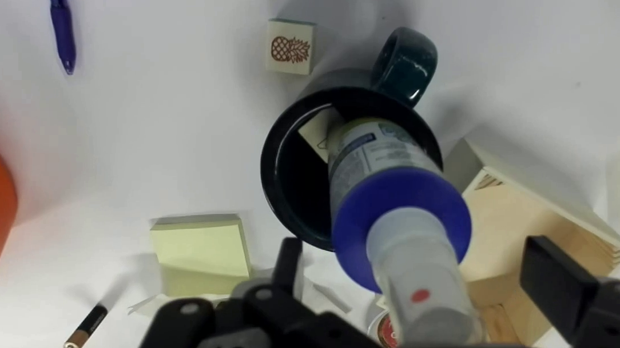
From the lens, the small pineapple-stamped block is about 27.0 cm away.
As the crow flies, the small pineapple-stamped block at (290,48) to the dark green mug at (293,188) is 9.1 cm.
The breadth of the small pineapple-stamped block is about 3.1 cm.
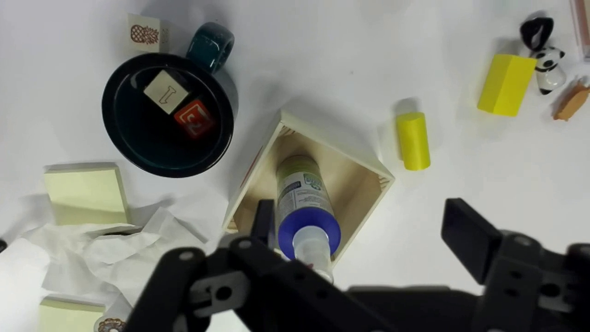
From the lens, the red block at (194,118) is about 32.4 cm away.
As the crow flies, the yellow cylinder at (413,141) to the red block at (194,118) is 23.3 cm.
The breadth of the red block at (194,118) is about 2.9 cm.
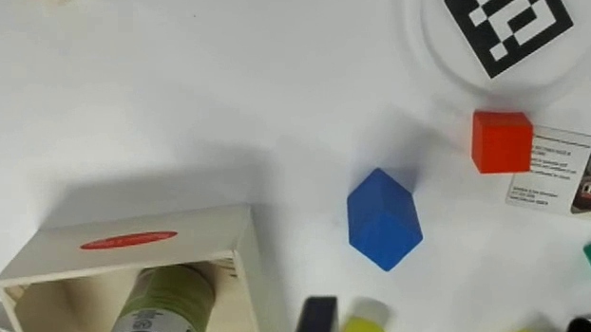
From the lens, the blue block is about 38.4 cm away.
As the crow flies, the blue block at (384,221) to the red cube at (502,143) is 8.2 cm.
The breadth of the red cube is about 3.5 cm.
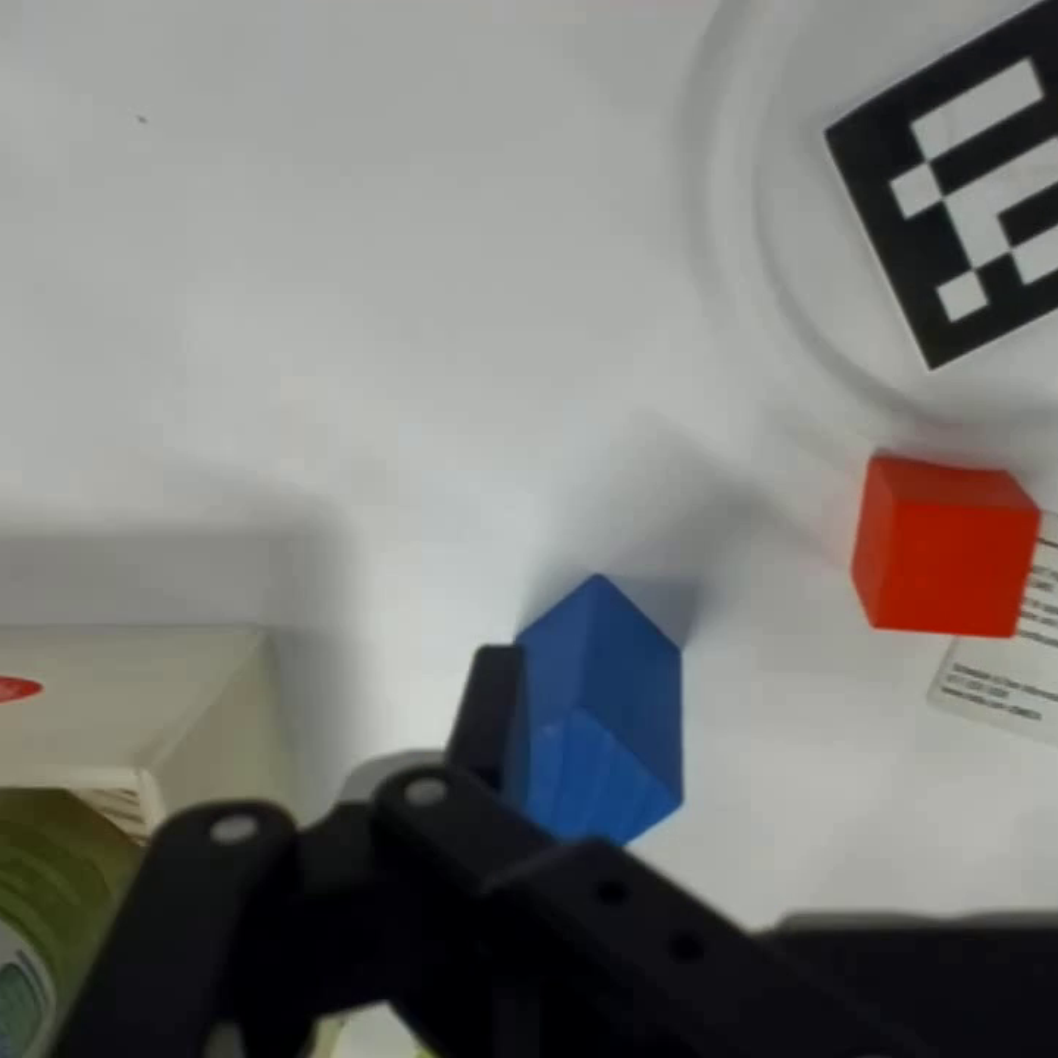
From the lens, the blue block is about 20.8 cm away.
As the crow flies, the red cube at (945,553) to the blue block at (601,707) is 7.4 cm.
